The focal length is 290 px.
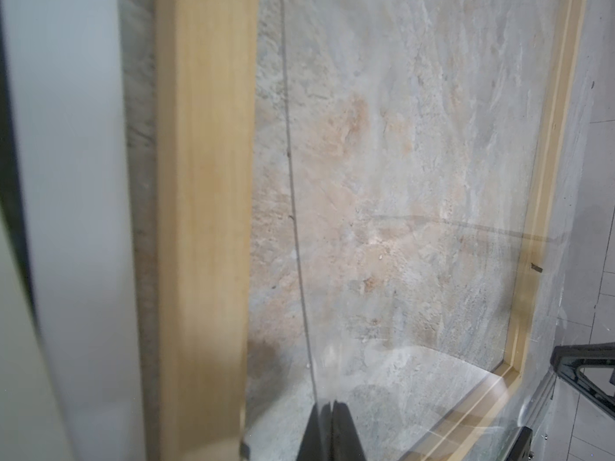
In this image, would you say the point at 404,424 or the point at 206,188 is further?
the point at 404,424

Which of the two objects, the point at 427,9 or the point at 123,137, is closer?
the point at 123,137

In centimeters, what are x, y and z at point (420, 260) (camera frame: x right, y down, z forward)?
(6.1, 1.6, 15.3)

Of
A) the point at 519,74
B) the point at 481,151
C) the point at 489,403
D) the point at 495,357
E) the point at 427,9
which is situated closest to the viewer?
the point at 427,9

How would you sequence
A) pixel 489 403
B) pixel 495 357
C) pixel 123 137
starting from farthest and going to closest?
1. pixel 495 357
2. pixel 489 403
3. pixel 123 137

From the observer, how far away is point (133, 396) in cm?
7.2

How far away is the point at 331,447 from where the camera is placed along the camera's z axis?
0.229ft

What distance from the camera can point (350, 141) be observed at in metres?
0.109

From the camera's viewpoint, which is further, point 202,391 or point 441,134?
point 441,134

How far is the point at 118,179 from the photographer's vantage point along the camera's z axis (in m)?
0.066

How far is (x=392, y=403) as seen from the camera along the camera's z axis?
6.11 inches

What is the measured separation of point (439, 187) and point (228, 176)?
0.406 ft

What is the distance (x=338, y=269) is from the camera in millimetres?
113

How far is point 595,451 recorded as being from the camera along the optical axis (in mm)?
498

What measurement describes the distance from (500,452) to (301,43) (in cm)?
44.4

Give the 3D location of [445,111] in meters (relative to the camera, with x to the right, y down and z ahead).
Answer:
(0.072, -0.057, 0.151)

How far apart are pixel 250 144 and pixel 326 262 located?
0.162 feet

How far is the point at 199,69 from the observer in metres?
0.068

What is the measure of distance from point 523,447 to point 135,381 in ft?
1.597

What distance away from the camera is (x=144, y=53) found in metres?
0.067

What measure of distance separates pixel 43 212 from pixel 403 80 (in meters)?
0.126

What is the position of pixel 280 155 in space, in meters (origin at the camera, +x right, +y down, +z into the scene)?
(-0.008, -0.021, 0.092)

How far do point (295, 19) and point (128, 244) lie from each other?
75mm
